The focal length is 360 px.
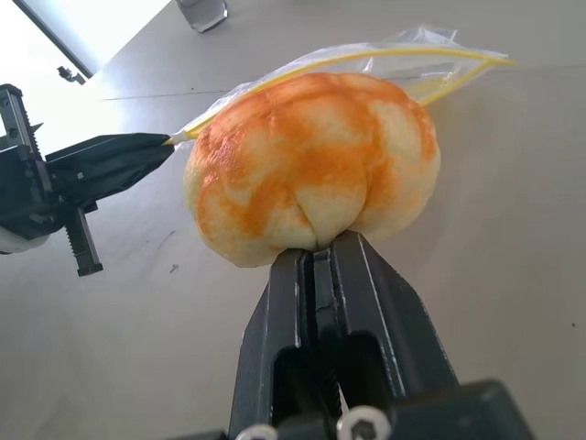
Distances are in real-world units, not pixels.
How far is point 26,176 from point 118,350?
4.88 inches

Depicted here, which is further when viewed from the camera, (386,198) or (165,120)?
(165,120)

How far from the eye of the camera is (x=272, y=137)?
80 millimetres

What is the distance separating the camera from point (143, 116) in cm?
49.3

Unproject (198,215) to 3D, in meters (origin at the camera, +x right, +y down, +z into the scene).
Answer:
(-0.023, 0.000, 0.092)

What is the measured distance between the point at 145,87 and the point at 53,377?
45.3 cm

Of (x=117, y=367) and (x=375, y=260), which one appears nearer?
(x=375, y=260)

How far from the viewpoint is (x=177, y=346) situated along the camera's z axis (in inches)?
8.67

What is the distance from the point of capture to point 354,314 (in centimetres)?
6.3

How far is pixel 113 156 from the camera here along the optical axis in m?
0.216

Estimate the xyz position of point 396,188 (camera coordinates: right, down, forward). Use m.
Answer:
(0.026, -0.007, 0.088)

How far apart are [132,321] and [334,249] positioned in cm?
22.1

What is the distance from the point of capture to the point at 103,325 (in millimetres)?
261

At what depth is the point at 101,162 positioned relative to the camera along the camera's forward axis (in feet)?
0.703

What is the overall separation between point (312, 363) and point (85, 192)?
0.204 meters

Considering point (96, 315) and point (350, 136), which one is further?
point (96, 315)

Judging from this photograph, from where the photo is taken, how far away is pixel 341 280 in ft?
0.226

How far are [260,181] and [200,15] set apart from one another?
24.35 inches

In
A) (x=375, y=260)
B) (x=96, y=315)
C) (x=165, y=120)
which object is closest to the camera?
(x=375, y=260)

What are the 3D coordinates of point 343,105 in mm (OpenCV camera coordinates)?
(12, -26, 82)

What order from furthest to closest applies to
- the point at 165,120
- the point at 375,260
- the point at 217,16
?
the point at 217,16
the point at 165,120
the point at 375,260

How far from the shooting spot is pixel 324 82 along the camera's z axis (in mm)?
88

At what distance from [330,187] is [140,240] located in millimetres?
271
